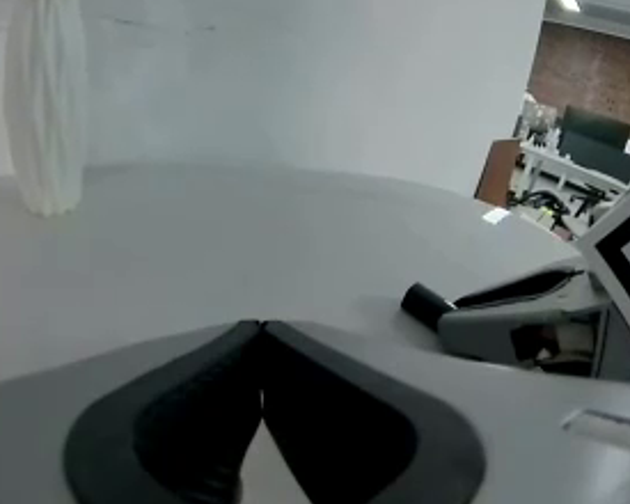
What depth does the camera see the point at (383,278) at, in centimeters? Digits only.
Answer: 32
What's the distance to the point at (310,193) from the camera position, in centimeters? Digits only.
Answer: 44
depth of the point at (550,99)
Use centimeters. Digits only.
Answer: 470
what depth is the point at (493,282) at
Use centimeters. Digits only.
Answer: 35
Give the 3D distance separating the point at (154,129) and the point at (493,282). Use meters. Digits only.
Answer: 0.43
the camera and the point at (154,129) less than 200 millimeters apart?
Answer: no
